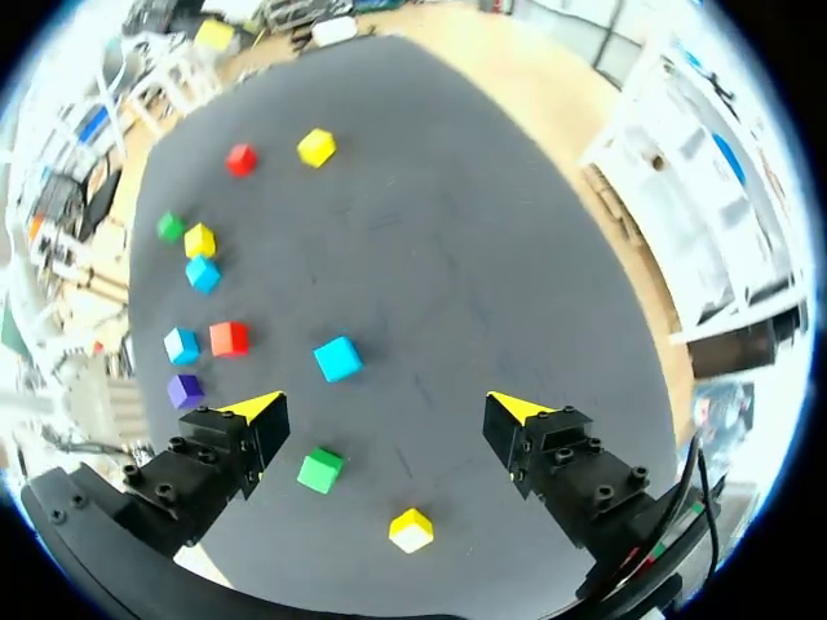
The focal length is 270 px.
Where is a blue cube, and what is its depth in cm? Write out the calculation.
Position in the image: (337, 358)
Edges: (329, 343), (346, 376)
Apparent size = √((346 - 329)² + (376 - 343)²) = 37 px
Physical size ≈ 3.2 cm
Depth = focal length · physical size / apparent size = 270 · 3.2 / 37 = 23.4 cm
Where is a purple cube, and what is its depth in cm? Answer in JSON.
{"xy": [185, 390], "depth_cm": 22.1}
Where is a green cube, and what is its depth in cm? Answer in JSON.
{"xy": [323, 465], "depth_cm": 20.2}
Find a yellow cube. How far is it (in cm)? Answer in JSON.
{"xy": [317, 147], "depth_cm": 29.0}
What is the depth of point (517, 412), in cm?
8.4
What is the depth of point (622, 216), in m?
1.002
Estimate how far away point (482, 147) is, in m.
0.311
